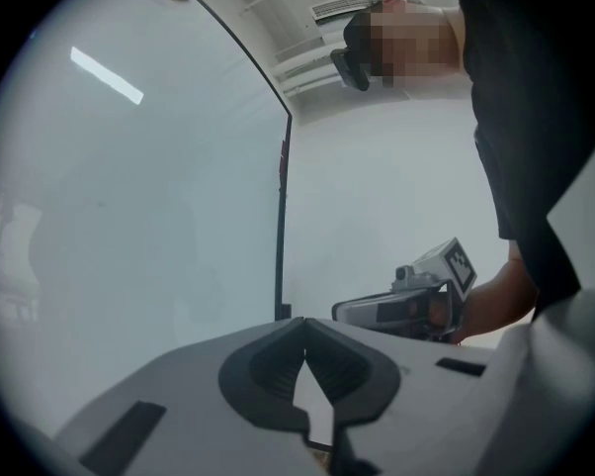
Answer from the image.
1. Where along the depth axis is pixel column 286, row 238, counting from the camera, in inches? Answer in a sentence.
Pixel column 286, row 238 lies at roughly 35.8 in from the camera.
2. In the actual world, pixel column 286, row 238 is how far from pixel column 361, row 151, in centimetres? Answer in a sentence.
The actual distance between pixel column 286, row 238 and pixel column 361, row 151 is close to 80.5 cm.
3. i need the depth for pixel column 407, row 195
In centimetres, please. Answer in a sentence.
Pixel column 407, row 195 lies at roughly 71.8 cm from the camera.
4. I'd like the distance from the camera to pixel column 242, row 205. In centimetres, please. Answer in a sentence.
The camera is separated from pixel column 242, row 205 by 23.1 cm.
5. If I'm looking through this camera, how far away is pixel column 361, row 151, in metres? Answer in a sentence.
The estimated depth of pixel column 361, row 151 from the camera is 0.930 m.
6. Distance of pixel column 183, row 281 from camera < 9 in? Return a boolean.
True
